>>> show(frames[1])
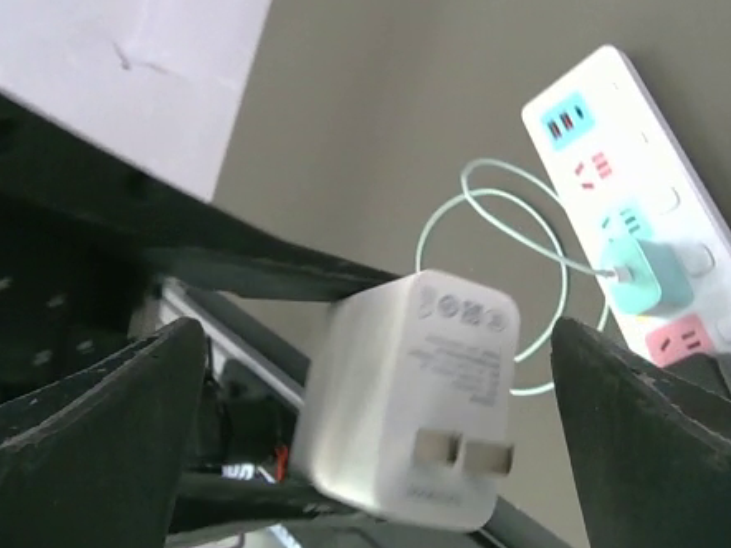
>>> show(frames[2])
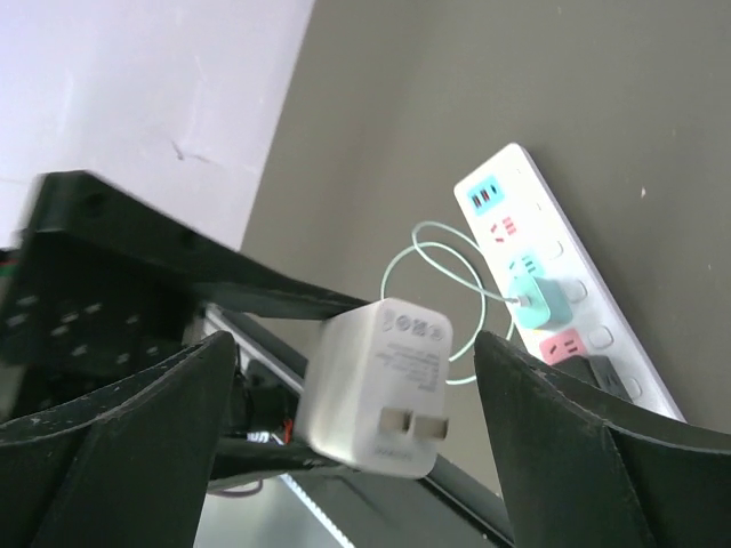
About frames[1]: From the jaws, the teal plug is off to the right as seen in the photo.
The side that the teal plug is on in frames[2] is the right.
